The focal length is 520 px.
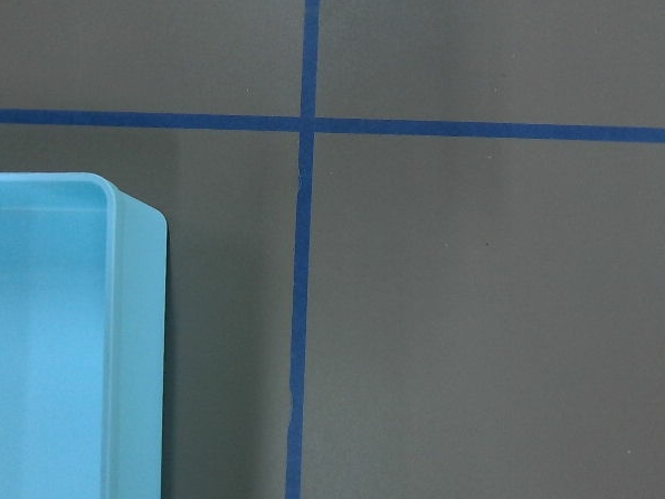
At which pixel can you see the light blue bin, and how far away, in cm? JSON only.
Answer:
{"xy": [132, 372], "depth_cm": 29.3}

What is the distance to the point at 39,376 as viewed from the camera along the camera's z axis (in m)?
0.36

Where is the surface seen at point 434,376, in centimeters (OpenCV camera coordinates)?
(7.2, 9.0, 36.5)

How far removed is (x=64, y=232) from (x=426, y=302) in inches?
10.26

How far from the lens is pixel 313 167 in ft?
1.20

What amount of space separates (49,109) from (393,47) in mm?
250

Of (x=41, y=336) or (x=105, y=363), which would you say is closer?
(x=105, y=363)

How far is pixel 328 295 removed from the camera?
366 mm

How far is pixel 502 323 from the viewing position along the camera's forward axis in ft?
1.20

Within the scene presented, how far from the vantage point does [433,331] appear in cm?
36.5

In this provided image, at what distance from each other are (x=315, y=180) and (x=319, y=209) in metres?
0.02

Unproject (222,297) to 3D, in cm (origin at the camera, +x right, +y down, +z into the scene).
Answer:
(-7.8, 3.4, 36.7)

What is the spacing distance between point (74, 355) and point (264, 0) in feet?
0.94

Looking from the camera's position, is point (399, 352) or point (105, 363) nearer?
point (105, 363)

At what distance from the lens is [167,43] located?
0.37 metres

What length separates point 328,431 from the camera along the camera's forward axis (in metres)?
0.36

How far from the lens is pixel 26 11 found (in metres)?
0.37

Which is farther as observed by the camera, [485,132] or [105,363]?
[485,132]
